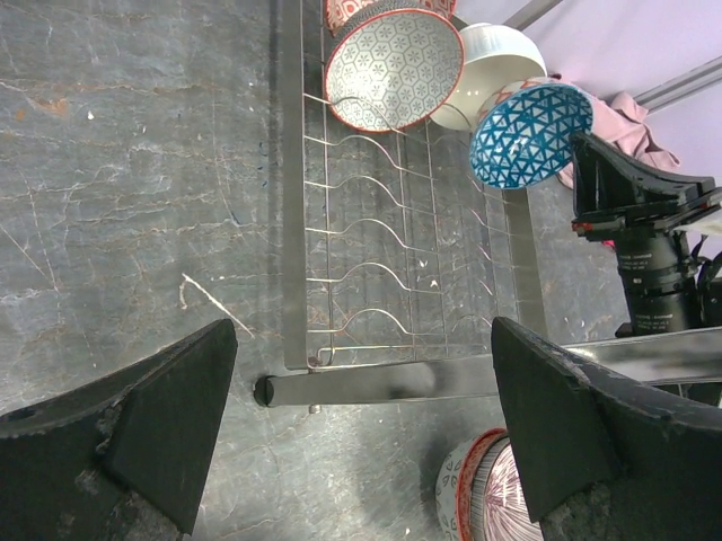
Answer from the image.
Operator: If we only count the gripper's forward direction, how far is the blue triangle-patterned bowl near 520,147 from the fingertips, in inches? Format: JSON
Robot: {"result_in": 10.9}
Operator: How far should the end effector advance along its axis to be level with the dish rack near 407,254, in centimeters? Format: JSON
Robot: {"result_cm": 22.0}
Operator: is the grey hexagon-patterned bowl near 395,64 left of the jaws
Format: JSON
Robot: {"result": false}
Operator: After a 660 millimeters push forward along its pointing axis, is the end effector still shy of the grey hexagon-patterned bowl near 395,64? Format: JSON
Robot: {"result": false}
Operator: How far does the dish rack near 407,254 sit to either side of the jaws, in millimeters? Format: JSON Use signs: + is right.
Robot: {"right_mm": 45}
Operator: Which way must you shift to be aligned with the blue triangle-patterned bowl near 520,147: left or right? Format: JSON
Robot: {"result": "right"}
